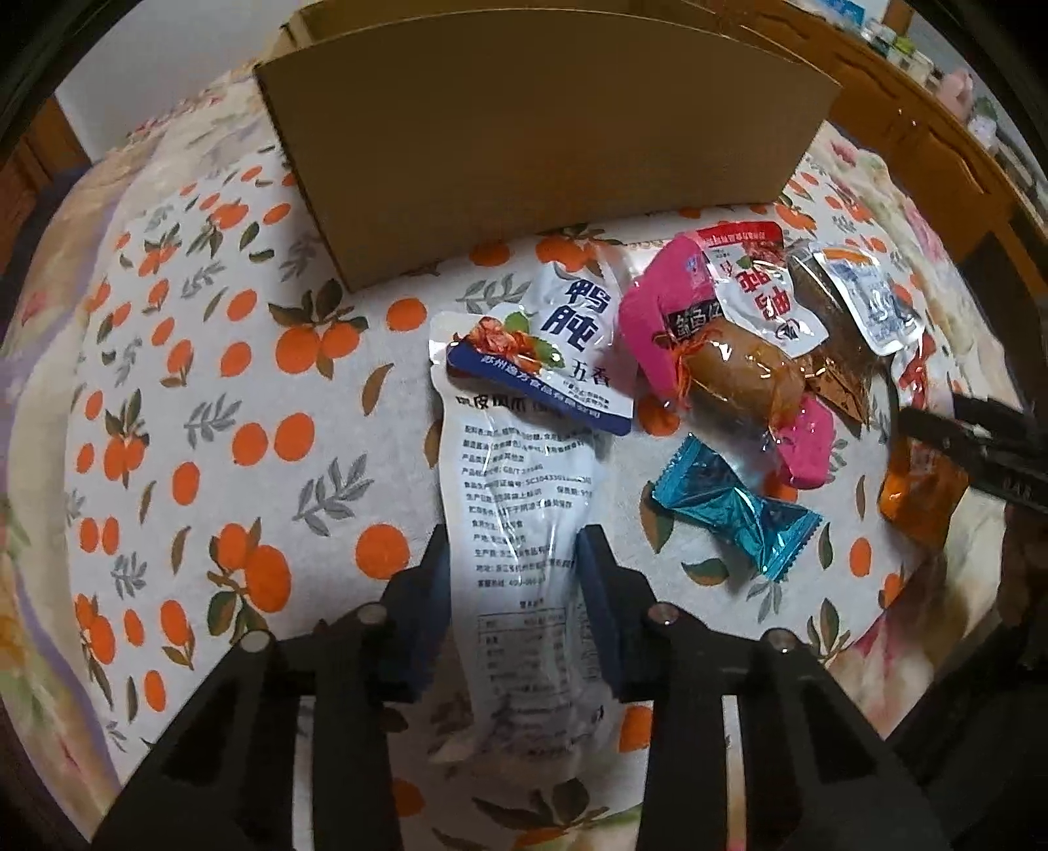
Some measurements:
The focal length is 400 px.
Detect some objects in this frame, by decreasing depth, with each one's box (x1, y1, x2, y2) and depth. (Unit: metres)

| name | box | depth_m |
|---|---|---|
| red and white snack packet | [687, 221, 829, 358] | 0.183 |
| brown snack packet | [788, 242, 879, 425] | 0.163 |
| teal foil candy wrapper | [652, 435, 823, 580] | 0.143 |
| pink snack packet | [619, 235, 721, 400] | 0.141 |
| pink snack packet | [772, 393, 834, 490] | 0.133 |

